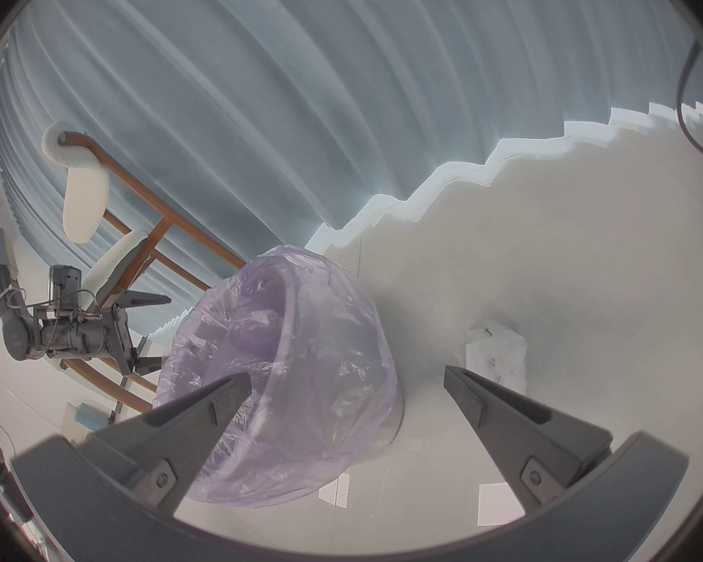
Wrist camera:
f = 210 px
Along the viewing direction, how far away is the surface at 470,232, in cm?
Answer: 37.3 cm
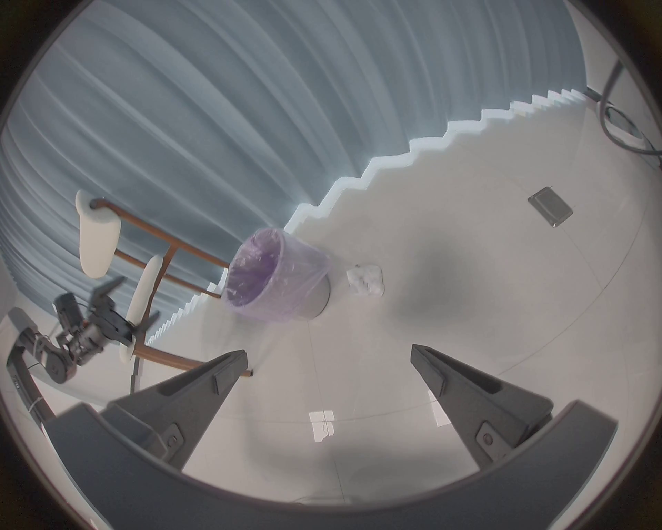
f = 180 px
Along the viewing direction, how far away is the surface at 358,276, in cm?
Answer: 44.5 cm
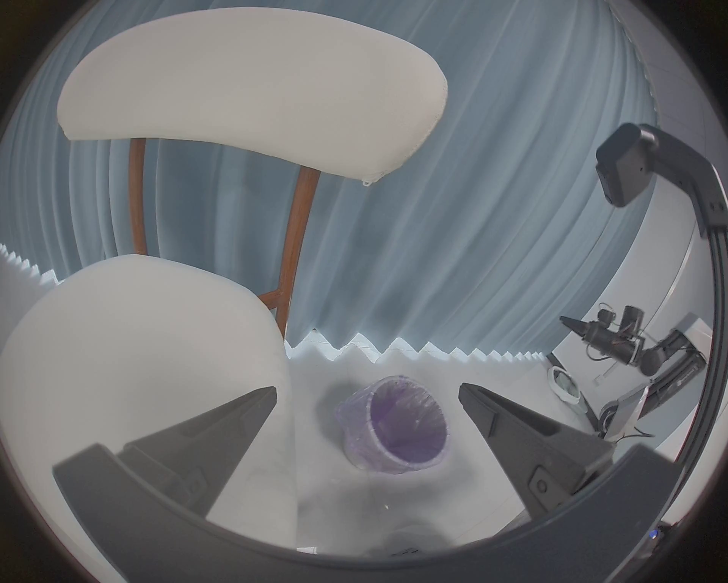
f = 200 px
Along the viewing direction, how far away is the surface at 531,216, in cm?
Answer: 59.0 cm
